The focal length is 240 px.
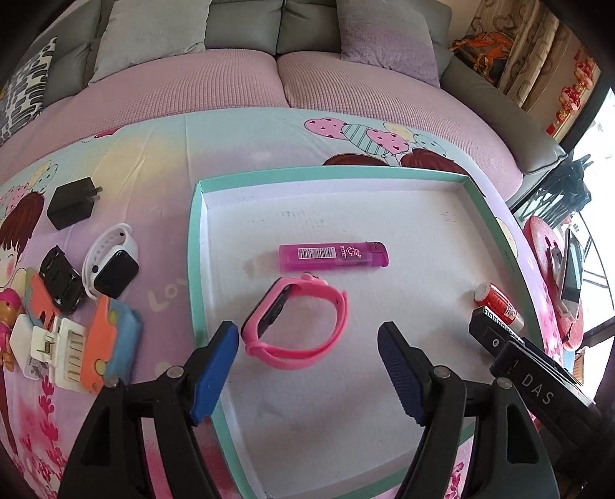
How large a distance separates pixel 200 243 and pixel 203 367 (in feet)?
0.286

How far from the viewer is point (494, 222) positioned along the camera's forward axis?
20.2 centimetres

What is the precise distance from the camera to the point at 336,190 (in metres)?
0.203

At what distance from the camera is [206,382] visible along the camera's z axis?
0.074 meters

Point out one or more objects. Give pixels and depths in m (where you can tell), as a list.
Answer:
- white hair clip [58, 346]
- purple lighter [333, 257]: 0.163 m
- black clip [62, 284]
- black charger [73, 207]
- white smartwatch [112, 265]: 0.122 m
- pink wristband [331, 307]: 0.159 m

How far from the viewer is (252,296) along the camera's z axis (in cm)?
15.4

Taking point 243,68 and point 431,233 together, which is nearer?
point 431,233

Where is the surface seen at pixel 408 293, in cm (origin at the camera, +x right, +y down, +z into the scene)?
(8.0, 2.3, 17.3)

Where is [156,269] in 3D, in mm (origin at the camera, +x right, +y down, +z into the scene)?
(-113, 4, 153)

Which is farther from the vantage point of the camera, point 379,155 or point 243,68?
point 243,68

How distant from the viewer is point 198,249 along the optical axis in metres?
0.138

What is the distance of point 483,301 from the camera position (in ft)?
0.549

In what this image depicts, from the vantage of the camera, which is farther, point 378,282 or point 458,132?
point 458,132

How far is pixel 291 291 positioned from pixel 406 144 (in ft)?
0.907

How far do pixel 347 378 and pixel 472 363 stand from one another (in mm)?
119

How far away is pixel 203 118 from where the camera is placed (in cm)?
24.4

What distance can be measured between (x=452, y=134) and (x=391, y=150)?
31.8cm

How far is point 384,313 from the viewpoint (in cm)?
16.3
